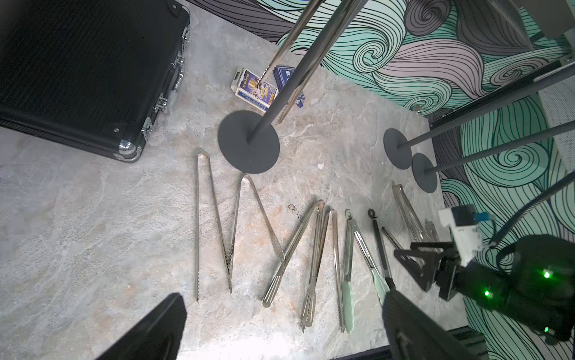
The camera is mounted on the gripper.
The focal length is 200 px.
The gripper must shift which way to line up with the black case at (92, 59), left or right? Left
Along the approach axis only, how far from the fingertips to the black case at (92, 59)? Around 29.4 centimeters
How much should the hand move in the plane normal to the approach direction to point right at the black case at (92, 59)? 29.2 centimeters to the left, then 10.8 centimeters up
